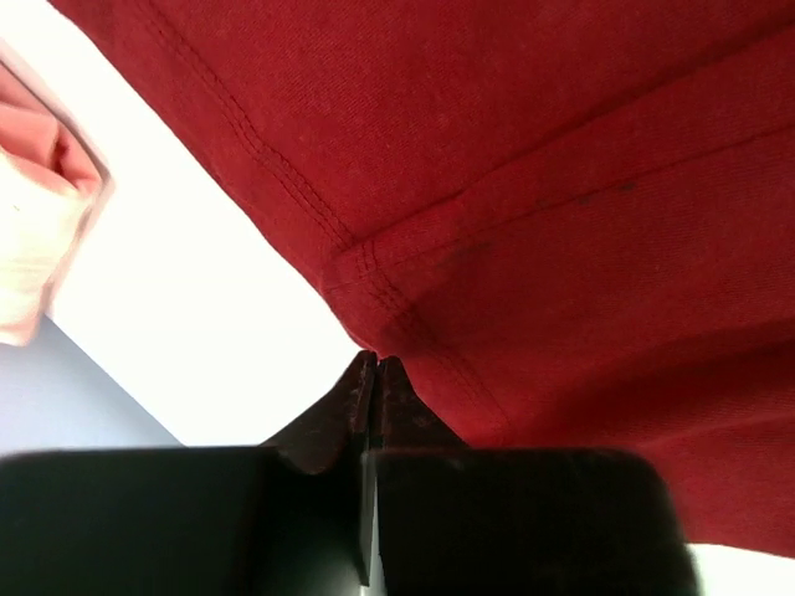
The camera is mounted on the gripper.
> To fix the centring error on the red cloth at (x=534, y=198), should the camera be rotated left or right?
right
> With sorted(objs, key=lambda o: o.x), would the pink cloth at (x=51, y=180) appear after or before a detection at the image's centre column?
before
